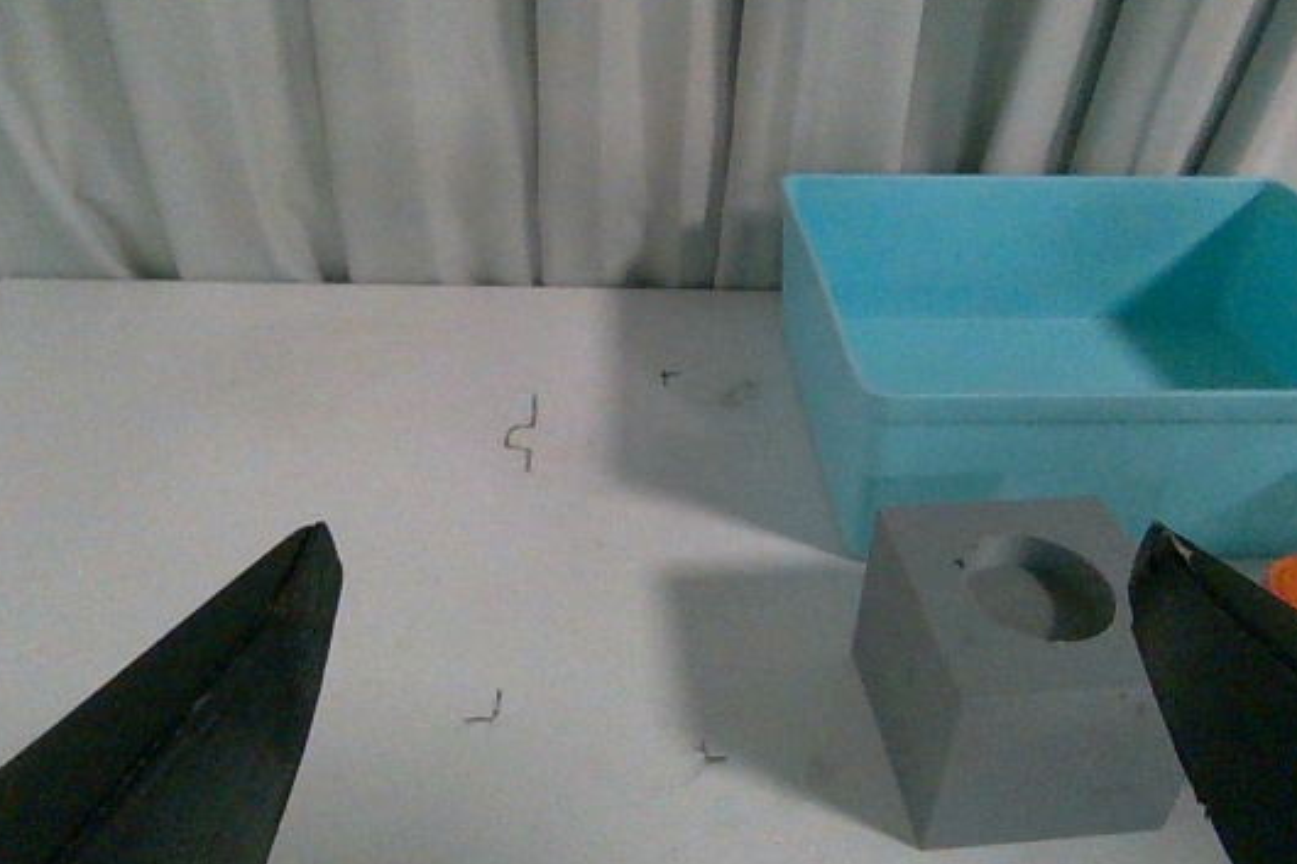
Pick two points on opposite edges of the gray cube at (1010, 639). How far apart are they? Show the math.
Physical size ≈ 11.7 cm
Edges: (997, 502), (1029, 838)
Size in pixels = sqrt((1029 - 997)^2 + (838 - 502)^2) = 338 px
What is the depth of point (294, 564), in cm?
9.0
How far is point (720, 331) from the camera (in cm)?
63.6
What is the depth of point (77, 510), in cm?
48.9
